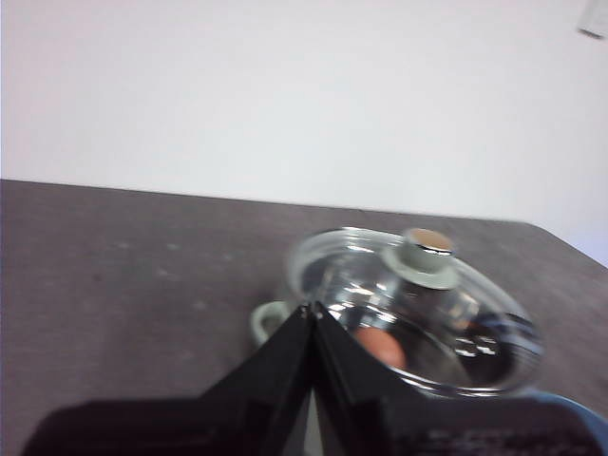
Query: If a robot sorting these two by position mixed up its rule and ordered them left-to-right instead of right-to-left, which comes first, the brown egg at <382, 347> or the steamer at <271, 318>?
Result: the steamer
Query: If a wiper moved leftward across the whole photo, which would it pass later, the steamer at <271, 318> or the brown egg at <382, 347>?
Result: the steamer
